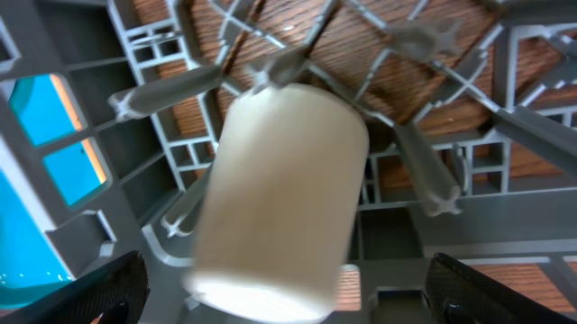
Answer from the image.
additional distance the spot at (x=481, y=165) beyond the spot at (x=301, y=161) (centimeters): 5.1
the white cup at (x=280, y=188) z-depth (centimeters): 10.9
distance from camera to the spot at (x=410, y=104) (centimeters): 16.7
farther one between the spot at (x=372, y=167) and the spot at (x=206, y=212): spot at (x=372, y=167)
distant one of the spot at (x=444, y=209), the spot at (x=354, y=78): spot at (x=354, y=78)
